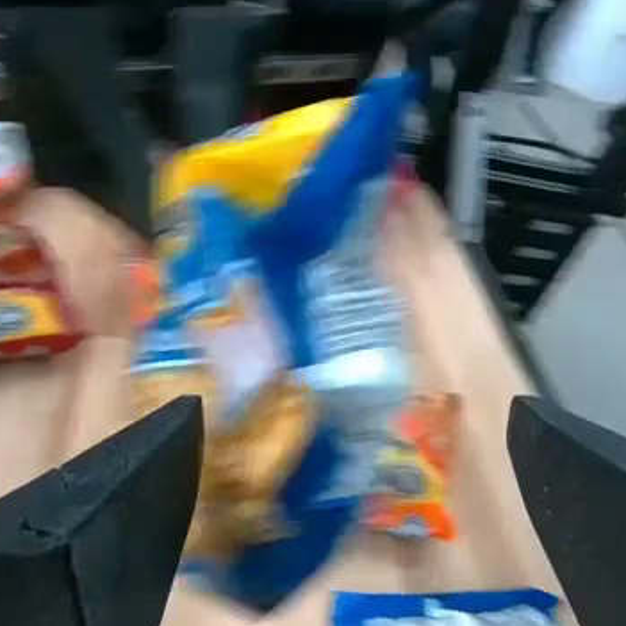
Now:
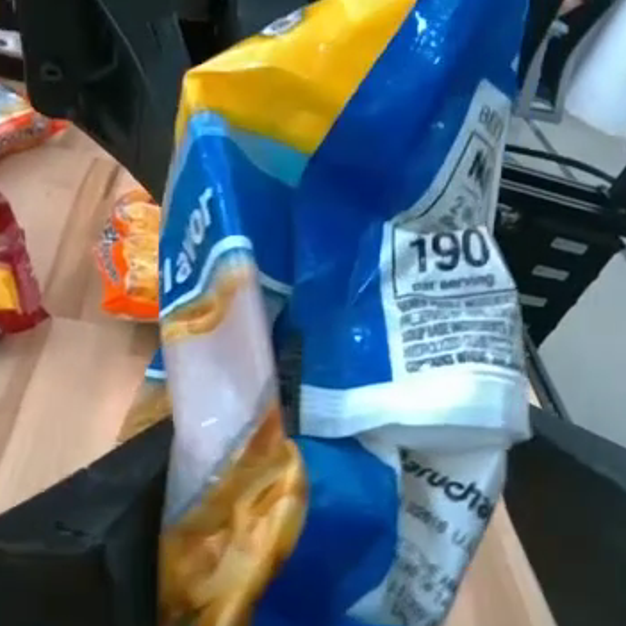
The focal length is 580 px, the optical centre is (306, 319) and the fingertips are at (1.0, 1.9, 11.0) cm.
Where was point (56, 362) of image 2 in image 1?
[98, 376]
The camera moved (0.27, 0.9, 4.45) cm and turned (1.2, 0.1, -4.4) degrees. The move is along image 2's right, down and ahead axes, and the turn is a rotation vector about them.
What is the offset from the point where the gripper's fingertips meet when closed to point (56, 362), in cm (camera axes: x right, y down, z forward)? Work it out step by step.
In image 1: (98, 376)
Lens distortion: small
Without the rotation = (98, 376) rotated by (-1.2, -0.1, 4.4) degrees = (92, 372)
Shift in x = 92 - 56 = 36 px
Pixels from centre = 92 - 306 = -214 px
Depth = (focal length * move right - pixels from centre * move ahead) / shift = (580 * 0.27 - (-214) * 4.45) / 36 = (156.6 - (-952.3)) / 36 = 1108.9 / 36 = 30.8 cm
Right of the camera = (x - centre x) * depth / focal length = (56 - 306) * 30.8 / 580 = -13.3 cm
Down from the camera = (y - centre y) * depth / focal length = (362 - 319) * 30.8 / 580 = 2.3 cm
From the fingertips = (right, down, depth) - fingertips = (-13.3, 2.3, 30.8) - (1.0, 1.9, 11.0) = (-14.3, 0.4, 19.8) cm
Would closing now pinch that exact spot? no
